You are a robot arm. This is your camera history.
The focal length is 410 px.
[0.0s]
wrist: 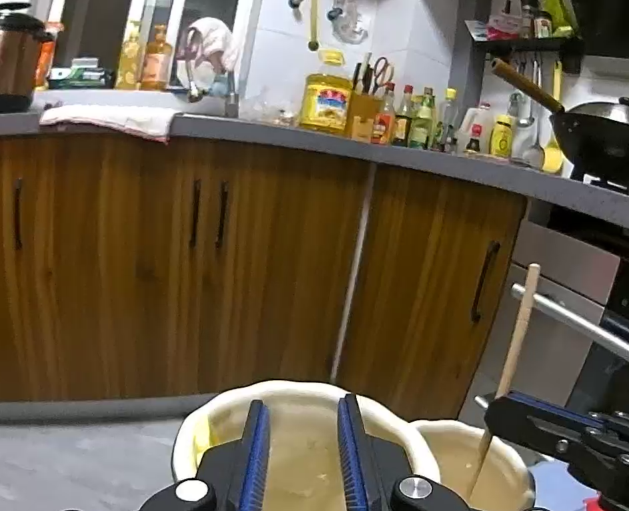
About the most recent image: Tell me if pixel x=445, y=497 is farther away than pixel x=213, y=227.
No.
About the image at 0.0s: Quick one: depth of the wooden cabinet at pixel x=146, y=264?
87cm.
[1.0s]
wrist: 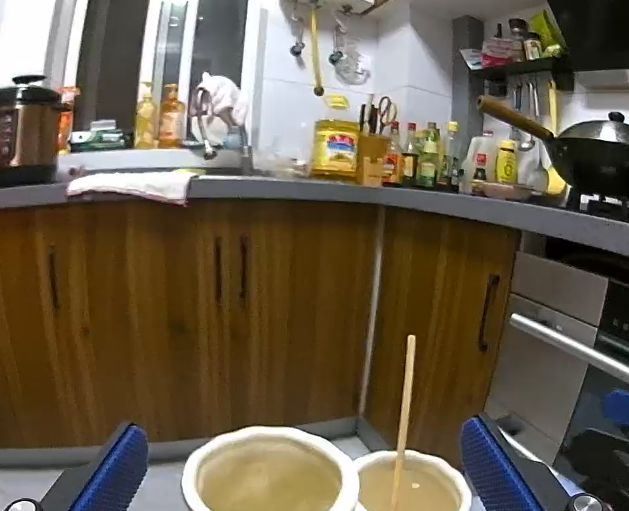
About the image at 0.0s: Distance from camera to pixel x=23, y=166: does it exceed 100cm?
No.
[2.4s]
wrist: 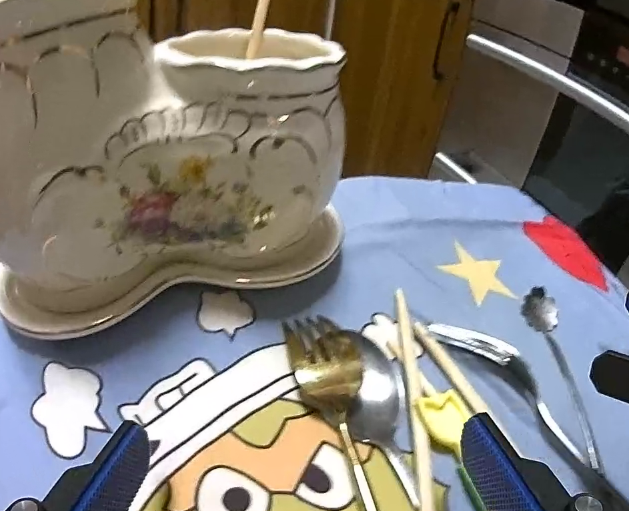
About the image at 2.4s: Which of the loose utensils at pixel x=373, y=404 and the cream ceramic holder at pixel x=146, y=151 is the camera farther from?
The loose utensils.
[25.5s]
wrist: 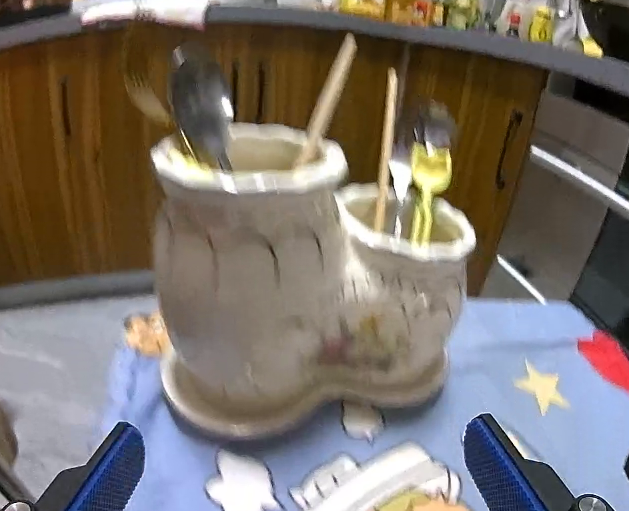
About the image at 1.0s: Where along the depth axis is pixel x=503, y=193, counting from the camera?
117cm.
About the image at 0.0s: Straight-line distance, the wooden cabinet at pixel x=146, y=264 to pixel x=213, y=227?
17cm.
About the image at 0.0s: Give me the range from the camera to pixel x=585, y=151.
71cm.
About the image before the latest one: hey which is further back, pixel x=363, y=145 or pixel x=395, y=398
Pixel x=363, y=145.
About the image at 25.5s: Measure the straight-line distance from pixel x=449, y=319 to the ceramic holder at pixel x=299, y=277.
9cm.
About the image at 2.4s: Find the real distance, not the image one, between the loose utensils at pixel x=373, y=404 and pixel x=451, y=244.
14cm.
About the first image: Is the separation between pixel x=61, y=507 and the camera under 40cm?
No.
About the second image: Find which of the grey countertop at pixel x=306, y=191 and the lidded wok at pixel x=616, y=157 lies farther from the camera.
The grey countertop.
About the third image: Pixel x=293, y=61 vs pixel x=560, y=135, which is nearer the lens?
Pixel x=293, y=61.
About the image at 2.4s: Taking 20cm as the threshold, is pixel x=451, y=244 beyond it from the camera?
Yes.
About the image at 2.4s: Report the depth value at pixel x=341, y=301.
21cm.
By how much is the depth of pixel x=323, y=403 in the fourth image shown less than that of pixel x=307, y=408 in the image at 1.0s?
90cm.
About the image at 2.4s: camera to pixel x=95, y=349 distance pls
16cm.
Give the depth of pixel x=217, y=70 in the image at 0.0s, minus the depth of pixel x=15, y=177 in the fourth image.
37cm.
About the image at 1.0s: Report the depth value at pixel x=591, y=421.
49cm.
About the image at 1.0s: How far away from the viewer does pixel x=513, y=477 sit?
8cm.
